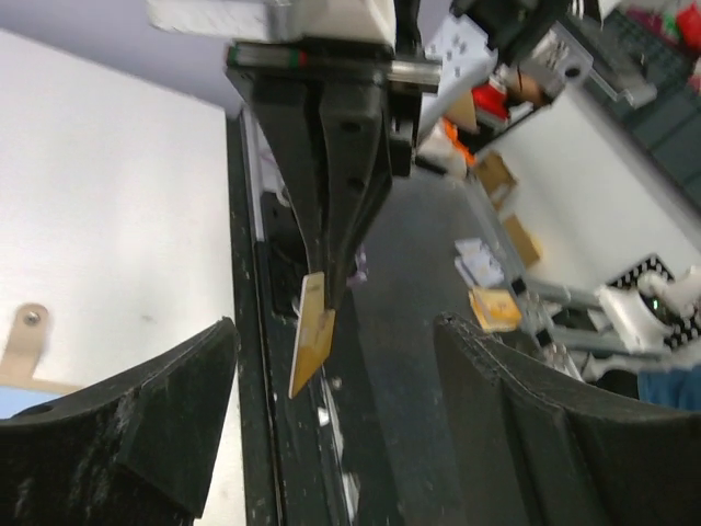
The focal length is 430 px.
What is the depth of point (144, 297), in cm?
41.6
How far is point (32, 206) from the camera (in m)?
0.410
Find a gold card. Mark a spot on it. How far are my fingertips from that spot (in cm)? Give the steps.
Where the fingertips would meet: at (334, 322), depth ≈ 14.9 cm
Gold card: at (314, 326), depth ≈ 21.2 cm
Ahead = object depth - fingertip depth = 21.2 - 14.9 = 6.3 cm
Right of the fingertips ≈ -1.3 cm
Down from the fingertips ≈ 1.0 cm
Distance = √(ahead² + right² + down²) = √(6.3² + (-1.3)² + 1.0²) = 6.5 cm
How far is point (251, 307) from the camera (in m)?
0.479
